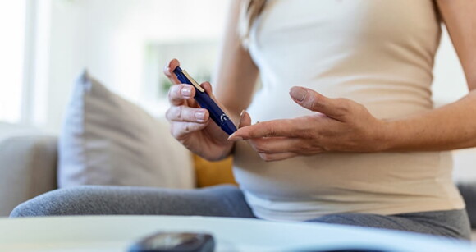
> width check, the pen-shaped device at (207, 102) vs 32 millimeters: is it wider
No.
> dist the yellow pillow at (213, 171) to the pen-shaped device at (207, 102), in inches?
41.5 inches.
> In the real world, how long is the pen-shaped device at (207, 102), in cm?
11.0 centimeters.
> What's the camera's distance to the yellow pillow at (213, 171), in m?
1.941 meters.
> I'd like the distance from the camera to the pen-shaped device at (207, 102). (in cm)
89.8 centimeters.
